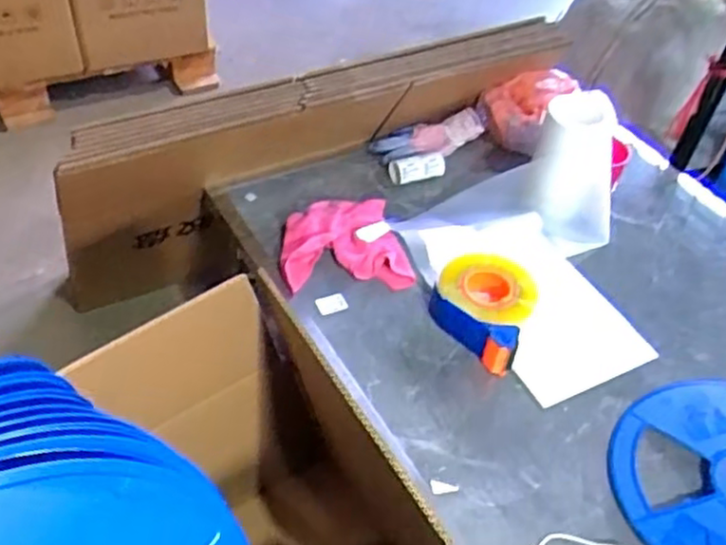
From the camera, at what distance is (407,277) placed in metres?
1.033

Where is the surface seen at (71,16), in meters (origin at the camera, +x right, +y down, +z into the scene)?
(-0.749, -0.658, 1.841)

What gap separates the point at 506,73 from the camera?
1.218 metres

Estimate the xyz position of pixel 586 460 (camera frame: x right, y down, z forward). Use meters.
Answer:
(0.268, 0.225, 0.858)

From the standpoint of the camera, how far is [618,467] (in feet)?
2.772

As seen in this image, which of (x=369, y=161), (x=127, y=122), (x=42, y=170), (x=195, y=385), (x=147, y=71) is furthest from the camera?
(x=147, y=71)

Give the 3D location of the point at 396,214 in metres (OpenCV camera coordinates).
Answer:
(0.053, -0.094, 1.148)

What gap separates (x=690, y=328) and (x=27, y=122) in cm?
169.6

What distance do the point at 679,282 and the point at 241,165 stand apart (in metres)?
0.697

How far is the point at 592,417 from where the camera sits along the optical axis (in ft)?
2.940

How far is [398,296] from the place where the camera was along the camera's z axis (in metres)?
1.018

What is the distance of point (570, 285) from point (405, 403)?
335 millimetres

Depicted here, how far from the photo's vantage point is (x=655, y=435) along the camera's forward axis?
0.885m

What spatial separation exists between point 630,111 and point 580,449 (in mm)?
1273

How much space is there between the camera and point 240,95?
107.8 cm

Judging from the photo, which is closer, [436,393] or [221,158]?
[436,393]

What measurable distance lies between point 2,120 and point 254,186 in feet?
3.508

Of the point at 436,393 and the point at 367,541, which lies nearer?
the point at 436,393

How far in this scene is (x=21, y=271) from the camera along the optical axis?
5.224ft

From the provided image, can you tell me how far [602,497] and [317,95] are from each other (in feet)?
2.243

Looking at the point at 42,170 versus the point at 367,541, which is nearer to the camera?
the point at 367,541

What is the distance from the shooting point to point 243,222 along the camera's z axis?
3.652ft

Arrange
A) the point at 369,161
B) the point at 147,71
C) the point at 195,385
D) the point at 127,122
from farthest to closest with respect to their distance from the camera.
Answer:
the point at 147,71 → the point at 369,161 → the point at 127,122 → the point at 195,385
